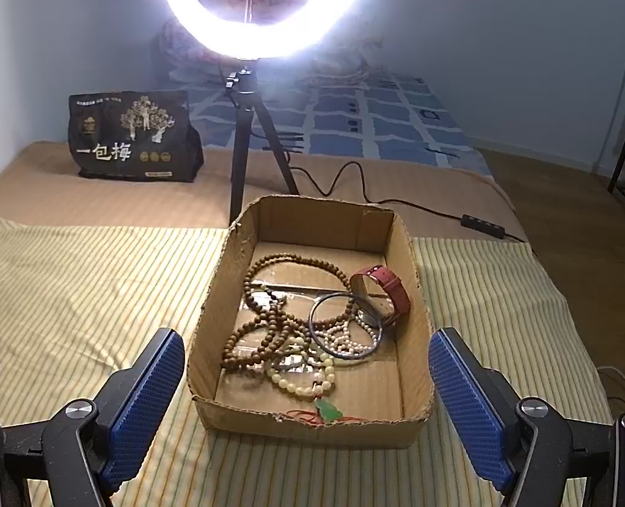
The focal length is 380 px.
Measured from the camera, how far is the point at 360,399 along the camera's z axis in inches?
11.35

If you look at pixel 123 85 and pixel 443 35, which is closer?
pixel 123 85

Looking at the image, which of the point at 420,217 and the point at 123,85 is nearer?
the point at 420,217

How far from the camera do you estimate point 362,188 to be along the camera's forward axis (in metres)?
0.585

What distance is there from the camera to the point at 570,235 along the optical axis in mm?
1139

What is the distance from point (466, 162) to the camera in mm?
732

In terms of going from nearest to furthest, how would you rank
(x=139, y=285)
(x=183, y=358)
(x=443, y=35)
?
(x=183, y=358), (x=139, y=285), (x=443, y=35)

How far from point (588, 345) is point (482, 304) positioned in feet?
2.143

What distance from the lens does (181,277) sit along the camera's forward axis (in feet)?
1.303

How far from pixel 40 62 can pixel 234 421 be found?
85.7 cm

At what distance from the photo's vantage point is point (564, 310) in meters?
0.382

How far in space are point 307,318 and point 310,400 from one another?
90 mm

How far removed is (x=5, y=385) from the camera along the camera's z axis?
0.253 metres

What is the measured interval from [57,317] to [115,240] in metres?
0.139

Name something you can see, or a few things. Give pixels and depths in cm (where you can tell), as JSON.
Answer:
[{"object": "black printed bag", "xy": [134, 138], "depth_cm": 52.9}, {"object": "striped yellow cloth", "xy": [57, 290], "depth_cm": 35.6}, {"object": "long brown wooden bead necklace", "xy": [265, 315]}, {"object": "dark thin bangle", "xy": [344, 327]}, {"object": "small green pendant", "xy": [329, 413], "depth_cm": 27.3}, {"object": "cardboard box", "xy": [216, 315], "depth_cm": 30.7}]

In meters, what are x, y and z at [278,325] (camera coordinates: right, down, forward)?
(-0.031, 0.067, 0.344)

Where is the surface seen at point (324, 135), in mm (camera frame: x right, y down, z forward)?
(27, -258, 797)

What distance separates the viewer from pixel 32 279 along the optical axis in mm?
364
